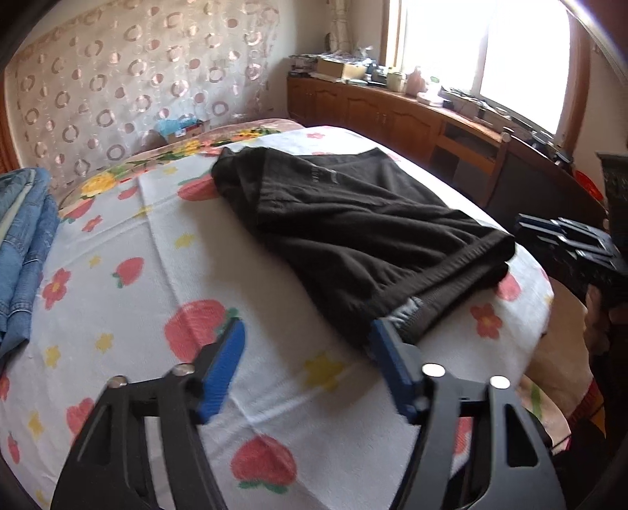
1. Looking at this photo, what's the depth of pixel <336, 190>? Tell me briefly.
The camera is 23.9 cm from pixel <336, 190>.
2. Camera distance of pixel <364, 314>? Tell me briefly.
About 14.3 cm from the camera.
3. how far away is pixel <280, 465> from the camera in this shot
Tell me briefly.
Its depth is about 10.1 cm.
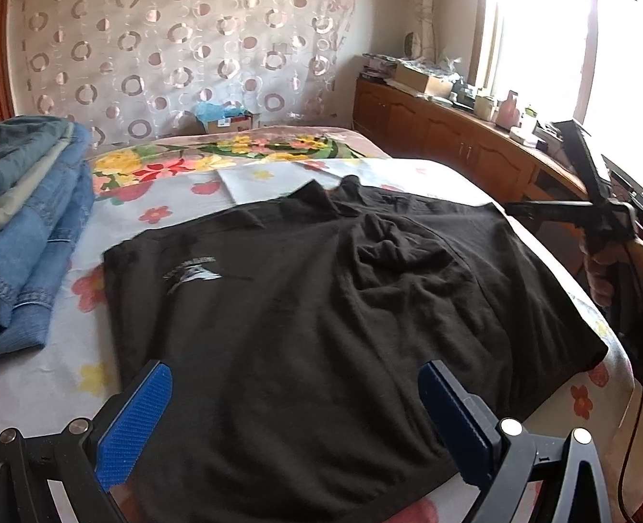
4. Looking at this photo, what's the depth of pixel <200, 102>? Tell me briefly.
The camera is 175.3 cm from pixel <200, 102>.
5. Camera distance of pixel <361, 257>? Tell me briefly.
About 24.9 cm from the camera.
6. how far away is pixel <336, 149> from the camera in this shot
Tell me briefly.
Its depth is about 132.6 cm.
